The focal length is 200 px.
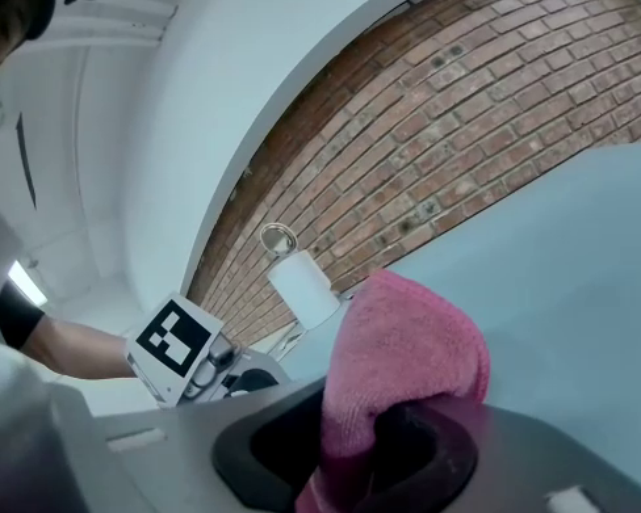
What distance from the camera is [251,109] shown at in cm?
59.9

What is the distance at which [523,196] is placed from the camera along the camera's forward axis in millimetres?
323

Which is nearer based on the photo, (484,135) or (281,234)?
(484,135)

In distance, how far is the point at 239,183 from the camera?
0.91 metres

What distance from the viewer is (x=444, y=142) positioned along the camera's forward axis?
0.46 m

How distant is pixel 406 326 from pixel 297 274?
514 mm

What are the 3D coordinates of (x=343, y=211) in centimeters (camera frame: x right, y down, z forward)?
(7.8, -15.7, 68.9)

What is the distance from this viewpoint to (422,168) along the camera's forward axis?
516 mm

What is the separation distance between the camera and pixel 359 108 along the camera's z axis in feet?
1.83

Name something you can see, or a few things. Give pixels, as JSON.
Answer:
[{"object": "pink cloth", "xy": [393, 357]}]

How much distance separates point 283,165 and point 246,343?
1225 mm

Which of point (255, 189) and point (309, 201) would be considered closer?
point (309, 201)

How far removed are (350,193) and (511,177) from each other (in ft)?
1.62

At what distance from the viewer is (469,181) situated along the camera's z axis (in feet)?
1.49

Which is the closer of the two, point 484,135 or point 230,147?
point 484,135

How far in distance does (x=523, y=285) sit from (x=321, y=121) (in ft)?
2.39

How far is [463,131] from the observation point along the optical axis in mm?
426

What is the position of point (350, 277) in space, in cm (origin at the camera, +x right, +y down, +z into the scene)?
(11.2, 8.0, 75.0)
